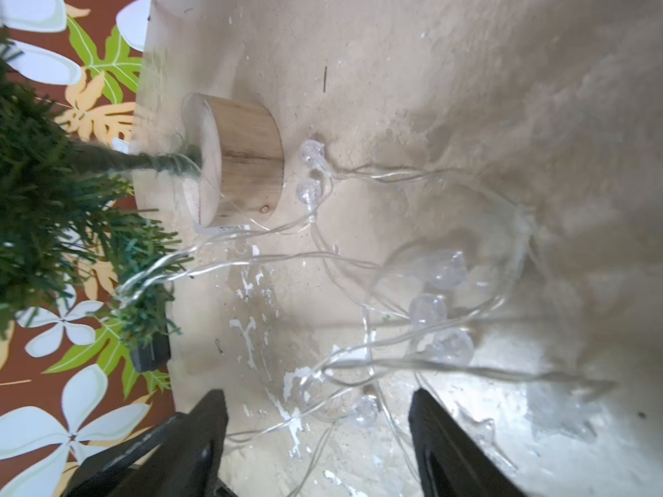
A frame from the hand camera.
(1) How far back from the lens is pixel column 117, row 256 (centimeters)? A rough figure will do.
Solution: 13 centimeters
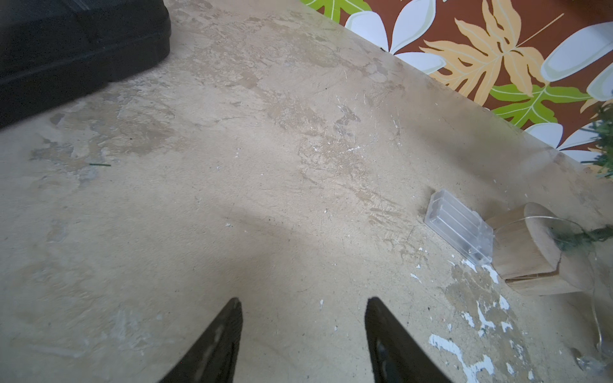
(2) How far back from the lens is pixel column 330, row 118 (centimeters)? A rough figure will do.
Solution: 28 centimeters
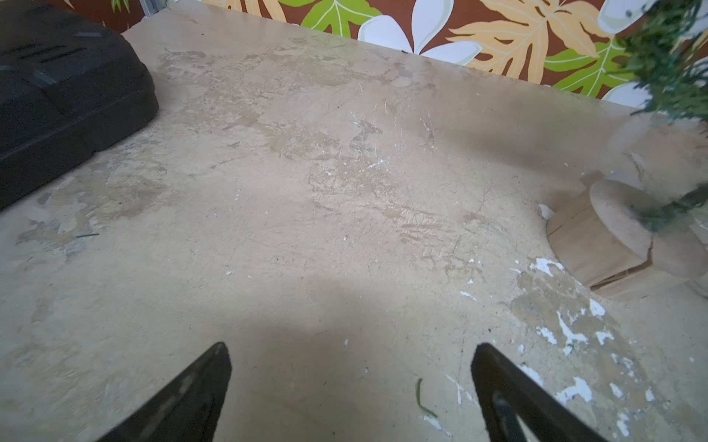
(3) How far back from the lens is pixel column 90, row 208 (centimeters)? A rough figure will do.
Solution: 19 centimeters
